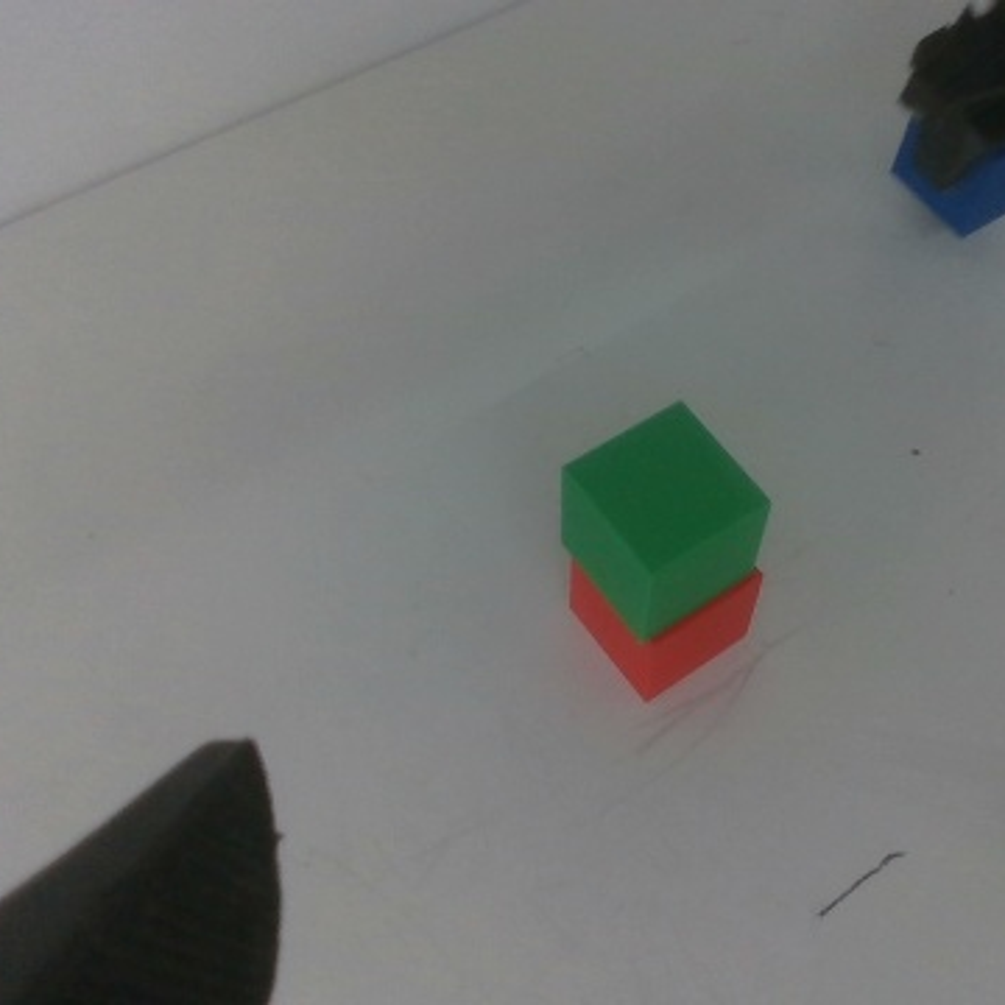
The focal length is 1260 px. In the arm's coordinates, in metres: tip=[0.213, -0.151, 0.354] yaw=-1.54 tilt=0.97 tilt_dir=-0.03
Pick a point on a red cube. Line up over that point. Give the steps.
Red cube: at (679, 637)
Going straight down, the gripper lands: below the picture
Offset right in the picture: about 0.034 m
Offset up in the picture: about 0.173 m
Picture right, in the arm's axes = (cos(yaw), sin(yaw)) = (cos(-1.54), sin(-1.54)) = (0.031, -1.000)
Picture up, in the arm's axes = (-sin(yaw), cos(yaw)) = (1.000, 0.031)
Move = offset right * picture right + offset up * picture up = 0.034 * (0.031, -1.000) + 0.173 * (1.000, 0.031) = (0.174, -0.029) m
New position = tip + move = (0.213, -0.151) + (0.174, -0.029) = (0.387, -0.180) m
Distance to move = sqrt(0.174^2 + (-0.029)^2) = 0.176 m
Already lined up (within 0.02 m)? 0.176 >= 0.02, so no
